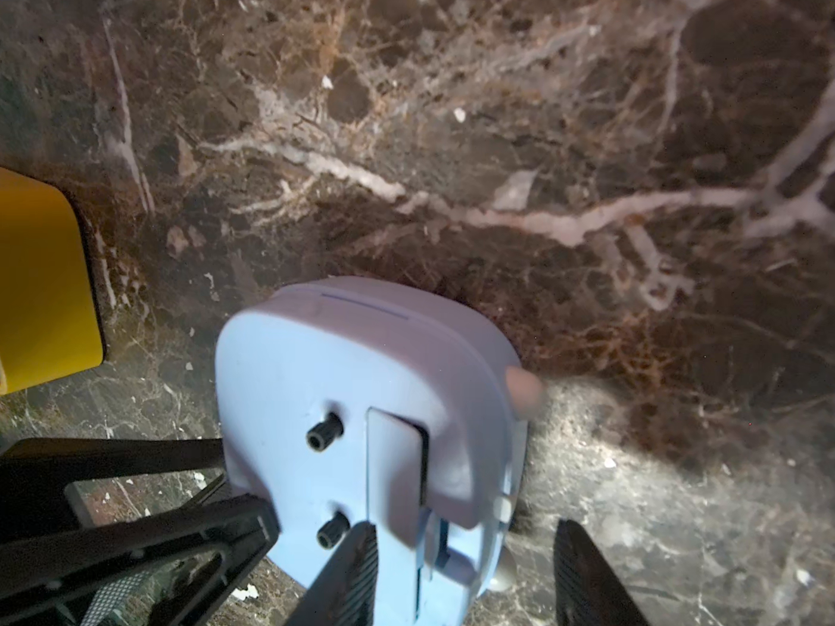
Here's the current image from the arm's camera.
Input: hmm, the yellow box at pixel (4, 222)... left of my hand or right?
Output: That's left.
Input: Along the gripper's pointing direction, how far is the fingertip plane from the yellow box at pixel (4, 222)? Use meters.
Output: Estimated 0.118 meters.
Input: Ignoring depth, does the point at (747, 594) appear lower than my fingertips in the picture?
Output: Yes.
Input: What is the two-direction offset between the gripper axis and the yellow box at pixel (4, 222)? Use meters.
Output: It's 0.213 meters to the left and 0.040 meters up.
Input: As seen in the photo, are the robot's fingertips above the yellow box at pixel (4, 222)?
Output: No.
